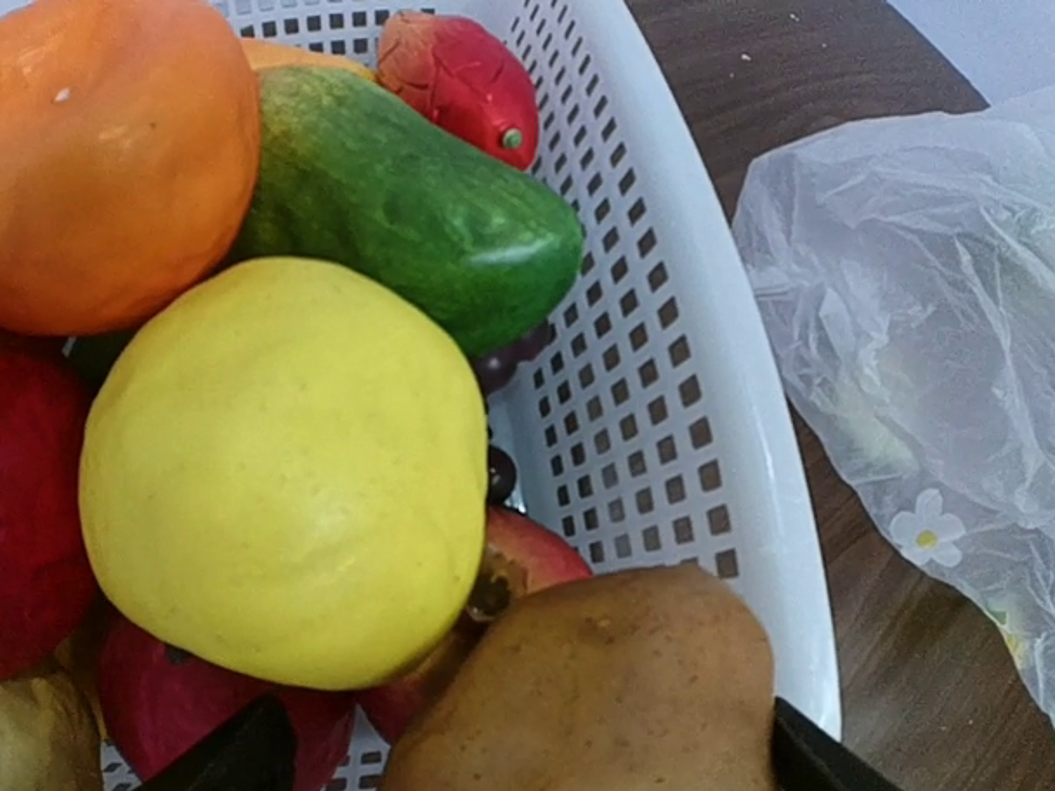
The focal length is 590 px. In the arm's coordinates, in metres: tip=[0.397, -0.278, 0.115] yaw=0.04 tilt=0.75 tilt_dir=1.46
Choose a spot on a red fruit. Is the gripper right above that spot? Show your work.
Red fruit: at (19, 581)
Where the gripper would land: (520, 736)
Error right in the picture ~ -0.089 m
Error up in the picture ~ 0.019 m
Picture right, in the arm's axes = (cos(yaw), sin(yaw)) = (cos(0.04), sin(0.04)) = (0.999, 0.040)
Picture up, in the arm's axes = (-sin(yaw), cos(yaw)) = (-0.040, 0.999)
Move = error right * picture right + error up * picture up = -0.089 * (0.999, 0.040) + 0.019 * (-0.040, 0.999) = (-0.090, 0.015) m
New position = tip + move = (0.397, -0.278) + (-0.090, 0.015) = (0.307, -0.263) m
Length of the move = sqrt((-0.090)**2 + 0.015**2) = 0.091 m
Lined up (within 0.02 m)? 0.091 >= 0.02, so no
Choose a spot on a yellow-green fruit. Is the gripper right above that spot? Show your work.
Yellow-green fruit: at (285, 467)
Where the gripper would land: (520, 736)
Error right in the picture ~ -0.035 m
Error up in the picture ~ 0.038 m
Picture right, in the arm's axes = (cos(yaw), sin(yaw)) = (cos(0.04), sin(0.04)) = (0.999, 0.040)
Picture up, in the arm's axes = (-sin(yaw), cos(yaw)) = (-0.040, 0.999)
Move = error right * picture right + error up * picture up = -0.035 * (0.999, 0.040) + 0.038 * (-0.040, 0.999) = (-0.036, 0.037) m
New position = tip + move = (0.397, -0.278) + (-0.036, 0.037) = (0.361, -0.241) m
Length of the move = sqrt((-0.036)**2 + 0.037**2) = 0.052 m
Lined up (within 0.02 m)? 0.052 >= 0.02, so no
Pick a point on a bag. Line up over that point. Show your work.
Bag: at (894, 238)
Where the gripper would land: (520, 736)
Error right in the picture ~ 0.113 m
Error up in the picture ~ 0.124 m
Picture right, in the arm's axes = (cos(yaw), sin(yaw)) = (cos(0.04), sin(0.04)) = (0.999, 0.040)
Picture up, in the arm's axes = (-sin(yaw), cos(yaw)) = (-0.040, 0.999)
Move = error right * picture right + error up * picture up = 0.113 * (0.999, 0.040) + 0.124 * (-0.040, 0.999) = (0.108, 0.128) m
New position = tip + move = (0.397, -0.278) + (0.108, 0.128) = (0.505, -0.150) m
Length of the move = sqrt(0.108**2 + 0.128**2) = 0.167 m
Lined up before the move (within 0.02 m)? 0.167 >= 0.02, so no
